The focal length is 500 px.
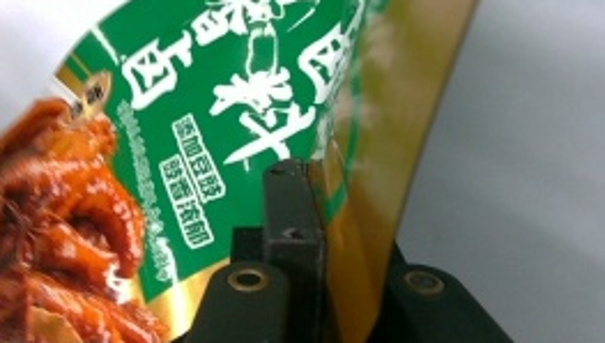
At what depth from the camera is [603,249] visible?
0.12m

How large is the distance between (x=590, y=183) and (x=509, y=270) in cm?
2.8

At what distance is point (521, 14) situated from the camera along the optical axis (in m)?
0.15

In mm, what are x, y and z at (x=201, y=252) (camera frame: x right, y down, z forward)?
(-27, 21, 130)

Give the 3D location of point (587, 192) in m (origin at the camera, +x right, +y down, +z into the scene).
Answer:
(0.065, 0.005, 0.121)

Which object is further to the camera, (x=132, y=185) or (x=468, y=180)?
(x=132, y=185)

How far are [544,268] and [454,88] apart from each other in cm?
5.3

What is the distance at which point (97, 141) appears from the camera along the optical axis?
15.9 centimetres

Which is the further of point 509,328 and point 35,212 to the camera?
point 35,212

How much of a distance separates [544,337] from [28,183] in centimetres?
15.1

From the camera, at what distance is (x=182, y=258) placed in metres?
0.14

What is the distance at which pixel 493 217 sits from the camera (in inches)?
4.91

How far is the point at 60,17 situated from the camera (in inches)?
8.67

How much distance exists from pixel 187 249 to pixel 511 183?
8.5 cm

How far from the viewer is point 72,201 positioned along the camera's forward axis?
150mm

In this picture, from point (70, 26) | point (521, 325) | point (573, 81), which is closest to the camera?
point (521, 325)

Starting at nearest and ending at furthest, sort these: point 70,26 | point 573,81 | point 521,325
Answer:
point 521,325 < point 573,81 < point 70,26

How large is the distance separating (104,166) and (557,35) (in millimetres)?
137

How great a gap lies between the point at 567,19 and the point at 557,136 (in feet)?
0.12

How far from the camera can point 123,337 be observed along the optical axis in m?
0.12

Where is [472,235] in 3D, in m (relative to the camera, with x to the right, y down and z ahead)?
(0.040, 0.015, 0.124)

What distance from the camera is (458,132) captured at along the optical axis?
0.14m

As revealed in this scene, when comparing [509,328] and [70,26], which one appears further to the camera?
[70,26]
